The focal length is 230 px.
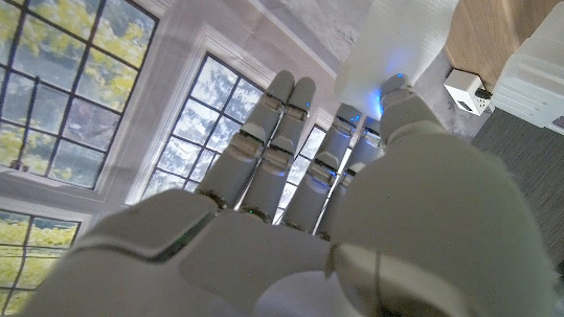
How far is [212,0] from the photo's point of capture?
340 millimetres

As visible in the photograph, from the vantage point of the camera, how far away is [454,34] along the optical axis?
0.482 meters

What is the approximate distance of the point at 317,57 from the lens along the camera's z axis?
1.407ft

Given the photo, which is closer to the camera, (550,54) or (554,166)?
(550,54)

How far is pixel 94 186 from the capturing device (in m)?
0.400

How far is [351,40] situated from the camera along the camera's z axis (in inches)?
17.55

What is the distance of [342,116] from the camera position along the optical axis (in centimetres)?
13.3

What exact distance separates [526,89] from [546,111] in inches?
2.21

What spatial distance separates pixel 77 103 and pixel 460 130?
3.172 feet

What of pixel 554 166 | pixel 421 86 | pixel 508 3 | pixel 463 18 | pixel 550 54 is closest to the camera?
pixel 550 54

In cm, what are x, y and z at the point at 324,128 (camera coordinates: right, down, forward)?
(9.5, -6.0, 50.0)

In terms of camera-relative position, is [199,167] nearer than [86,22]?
No

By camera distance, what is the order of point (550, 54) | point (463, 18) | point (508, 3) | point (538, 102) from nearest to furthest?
1. point (550, 54)
2. point (538, 102)
3. point (508, 3)
4. point (463, 18)

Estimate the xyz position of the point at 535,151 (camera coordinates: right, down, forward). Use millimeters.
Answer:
(1602, -45, 1324)

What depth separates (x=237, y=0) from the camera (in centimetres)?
35.0

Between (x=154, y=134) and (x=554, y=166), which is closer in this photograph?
(x=154, y=134)

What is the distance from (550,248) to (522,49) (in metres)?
1.643

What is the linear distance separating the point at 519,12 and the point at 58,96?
0.660 metres

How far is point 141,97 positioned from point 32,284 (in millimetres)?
421

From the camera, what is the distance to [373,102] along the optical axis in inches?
4.93

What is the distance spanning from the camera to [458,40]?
19.28 inches

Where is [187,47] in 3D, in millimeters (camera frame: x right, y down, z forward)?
(-130, -143, 352)
